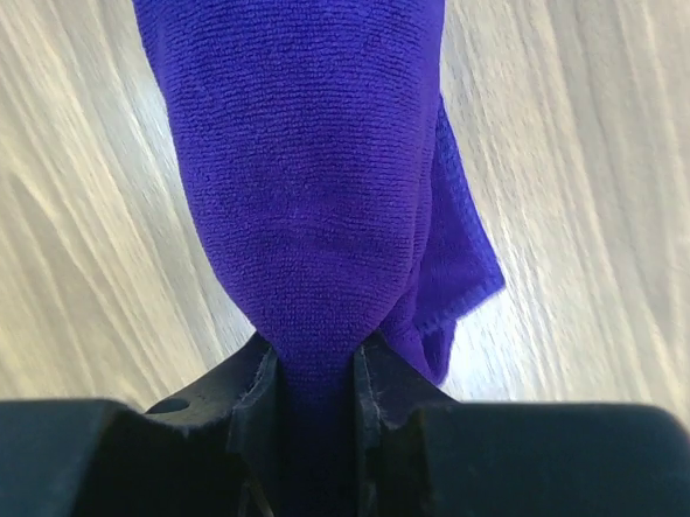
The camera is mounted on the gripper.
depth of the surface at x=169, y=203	17.2 centimetres
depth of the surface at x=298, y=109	10.6 centimetres
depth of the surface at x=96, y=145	16.8 centimetres
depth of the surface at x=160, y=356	18.4 centimetres
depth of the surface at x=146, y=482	3.0 centimetres
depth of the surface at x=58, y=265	17.8 centimetres
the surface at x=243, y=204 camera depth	11.1 centimetres
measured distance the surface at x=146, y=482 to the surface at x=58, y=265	17.8 centimetres
